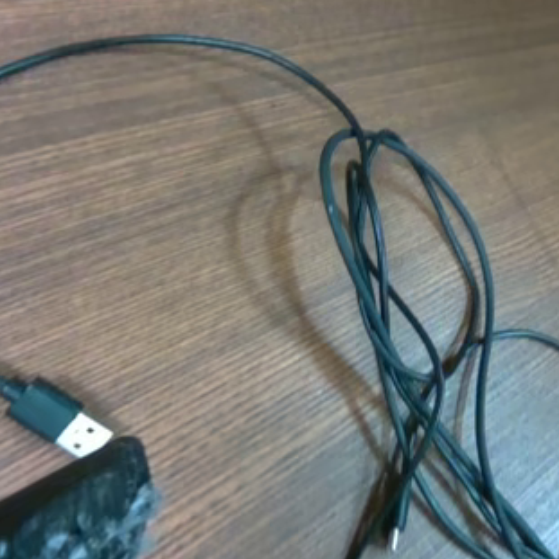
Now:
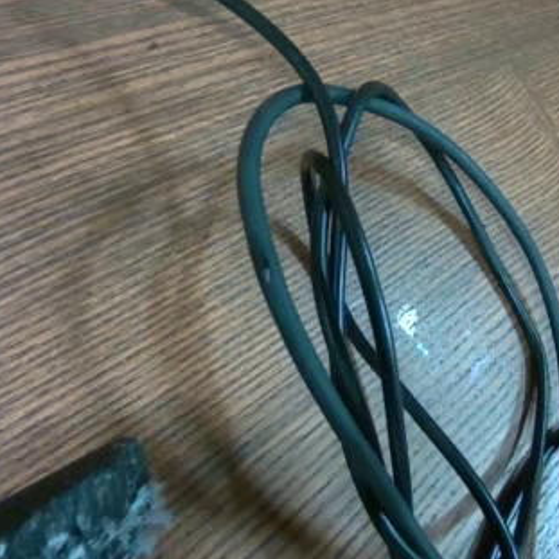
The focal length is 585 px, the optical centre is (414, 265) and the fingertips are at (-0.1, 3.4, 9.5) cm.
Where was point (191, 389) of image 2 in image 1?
[284, 273]
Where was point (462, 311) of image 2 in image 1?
[430, 262]
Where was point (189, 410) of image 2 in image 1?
[283, 282]
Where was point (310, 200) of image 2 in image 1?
[349, 187]
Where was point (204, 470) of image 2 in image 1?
[287, 311]
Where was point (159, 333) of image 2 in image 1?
[269, 245]
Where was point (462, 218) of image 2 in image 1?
[435, 212]
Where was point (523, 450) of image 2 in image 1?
[459, 342]
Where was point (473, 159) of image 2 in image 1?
[446, 179]
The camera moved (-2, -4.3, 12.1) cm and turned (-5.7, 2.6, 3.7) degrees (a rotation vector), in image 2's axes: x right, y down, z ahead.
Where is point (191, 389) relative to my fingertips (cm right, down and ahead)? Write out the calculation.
Same point in image 1: (284, 273)
Lens distortion: small
With the camera's turn undone = (284, 273) rotated by (5.7, -2.6, -3.7) degrees = (254, 224)
Parallax in y = 224 − 389 = -165 px
Pixels from centre = 224 − 265 = -41 px
Depth = (focal length × move down − pixels from centre × move ahead) / parallax = (585 × (-4.3) − (-41) × 12.1) / (-165) = (-2515.5 − (-496.1)) / (-165) = -2019.4 / (-165) = 12.2 cm
Right of the camera = (x − centre x) × depth / focal length = (191 − 414) × 12.2 / 585 = -4.7 cm
Down from the camera = (y − centre y) × depth / focal length = (389 − 265) × 12.2 / 585 = 2.6 cm
From the fingertips = (right, down, depth) − fingertips = (-4.7, 2.6, 12.2) − (-0.1, 3.4, 9.5) = (-4.6, -0.8, 2.7) cm
Between the fingers? no
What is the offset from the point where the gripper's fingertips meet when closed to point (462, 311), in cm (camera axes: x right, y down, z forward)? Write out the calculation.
Same point in image 1: (430, 262)
Lens distortion: small
With the camera's turn undone = (430, 262) rotated by (5.7, -2.6, -3.7) degrees = (401, 203)
Parallax in y = 203 − 311 = -108 px
Pixels from centre = 203 − 265 = -62 px
Depth = (focal length × move down − pixels from centre × move ahead) / parallax = (585 × (-4.3) − (-62) × 12.1) / (-108) = (-2515.5 − (-750.2)) / (-108) = -1765.3 / (-108) = 16.3 cm
Right of the camera = (x − centre x) × depth / focal length = (462 − 414) × 16.3 / 585 = 1.3 cm
Down from the camera = (y − centre y) × depth / focal length = (311 − 265) × 16.3 / 585 = 1.3 cm
From the fingertips = (right, down, depth) − fingertips = (1.3, 1.3, 16.3) − (-0.1, 3.4, 9.5) = (1.4, -2.1, 6.8) cm
Between the fingers? no
